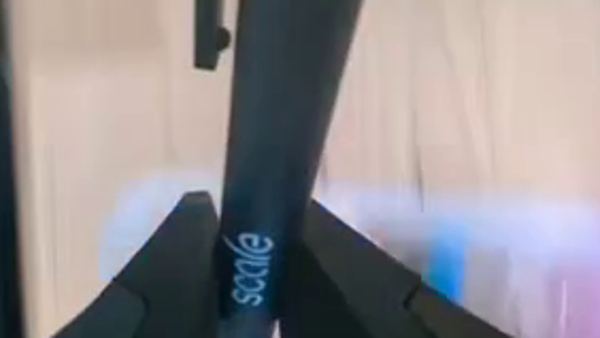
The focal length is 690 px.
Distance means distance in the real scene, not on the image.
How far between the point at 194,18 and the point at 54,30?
45 millimetres

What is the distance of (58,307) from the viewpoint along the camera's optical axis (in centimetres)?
20.7

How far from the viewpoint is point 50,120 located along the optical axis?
20.7cm

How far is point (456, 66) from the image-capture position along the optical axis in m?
0.210

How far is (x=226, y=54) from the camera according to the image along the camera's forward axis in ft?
0.686

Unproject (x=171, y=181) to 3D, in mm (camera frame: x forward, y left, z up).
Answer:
(207, 39, -4)

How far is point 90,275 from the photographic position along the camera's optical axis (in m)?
0.207

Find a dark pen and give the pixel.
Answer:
(290, 56)

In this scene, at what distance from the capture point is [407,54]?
0.209 meters

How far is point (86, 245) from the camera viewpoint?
20.7cm

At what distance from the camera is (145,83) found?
0.207 meters

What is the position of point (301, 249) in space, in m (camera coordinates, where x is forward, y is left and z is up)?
(0.088, 0.000, -0.010)

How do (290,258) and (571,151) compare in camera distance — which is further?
(571,151)

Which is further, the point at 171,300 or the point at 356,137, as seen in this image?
the point at 356,137

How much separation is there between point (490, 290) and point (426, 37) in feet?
0.244

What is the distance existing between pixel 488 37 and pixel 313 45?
0.504 feet

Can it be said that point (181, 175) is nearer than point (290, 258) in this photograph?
No

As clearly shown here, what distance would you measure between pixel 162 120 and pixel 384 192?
2.71 inches
